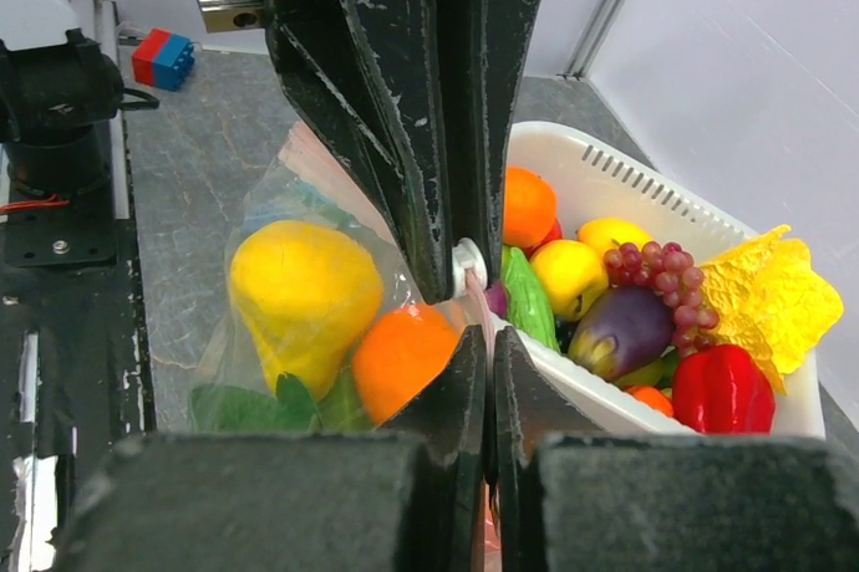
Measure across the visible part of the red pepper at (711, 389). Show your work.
Real size: about 7.4 cm
Edge pixels: (672, 389), (771, 389)
Size in the image = 771 - 672 = 99 px
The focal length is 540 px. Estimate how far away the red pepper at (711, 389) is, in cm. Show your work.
Depth = focal length * real size / size in the image = 540 * 7.4 / 99 = 40.4 cm
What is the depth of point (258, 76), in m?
0.658
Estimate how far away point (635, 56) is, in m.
0.910
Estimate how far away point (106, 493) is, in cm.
3.1
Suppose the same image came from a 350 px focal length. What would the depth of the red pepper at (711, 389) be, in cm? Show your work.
Depth = focal length * real size / size in the image = 350 * 7.4 / 99 = 26.2 cm
